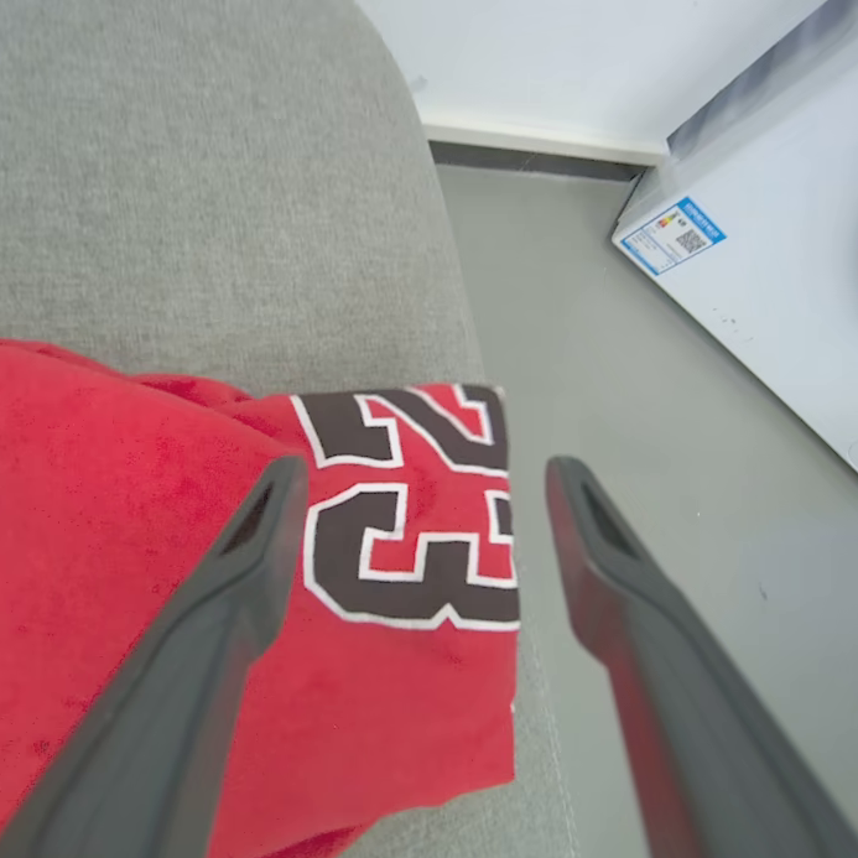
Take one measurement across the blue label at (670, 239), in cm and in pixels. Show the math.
Real size ~ 9.7 cm
Edge pixels: (639, 261), (707, 215)
Size in pixels = sqrt((707 - 639)**2 + (261 - 215)**2) = 82 px
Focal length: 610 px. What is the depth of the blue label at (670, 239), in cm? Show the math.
Depth = focal length * real size / size in pixels = 610 * 9.7 / 82 = 72.2 cm
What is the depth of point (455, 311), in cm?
25.0
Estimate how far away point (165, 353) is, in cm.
19.1
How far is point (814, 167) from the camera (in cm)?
58.7
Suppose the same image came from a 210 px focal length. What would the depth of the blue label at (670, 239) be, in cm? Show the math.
Depth = focal length * real size / size in pixels = 210 * 9.7 / 82 = 24.8 cm
